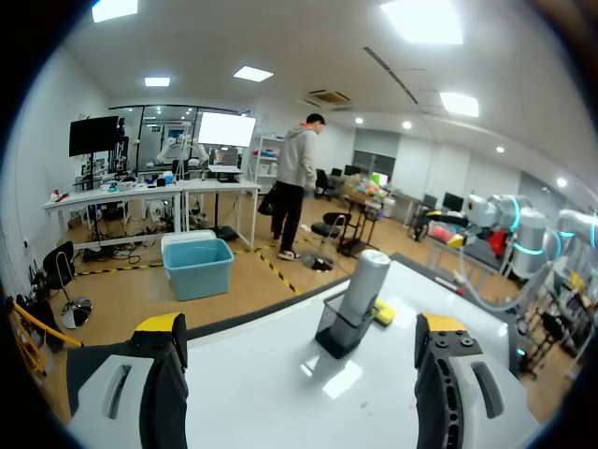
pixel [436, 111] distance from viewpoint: 2.52 metres
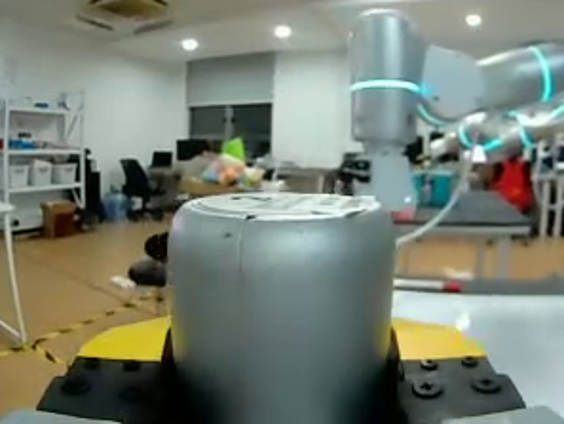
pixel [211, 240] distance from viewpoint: 0.08 metres
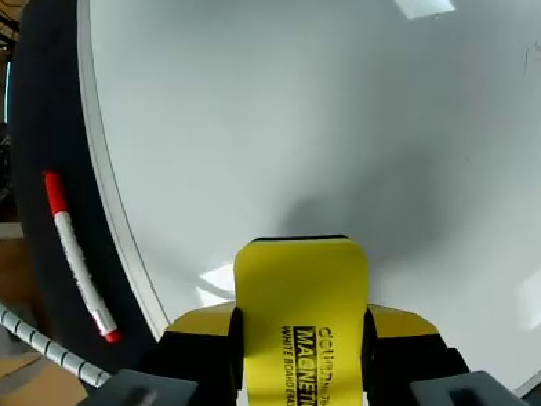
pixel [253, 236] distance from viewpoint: 0.17 metres
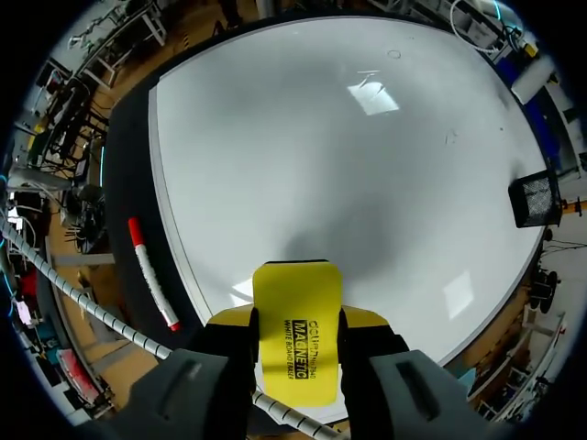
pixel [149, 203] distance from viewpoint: 0.18 metres
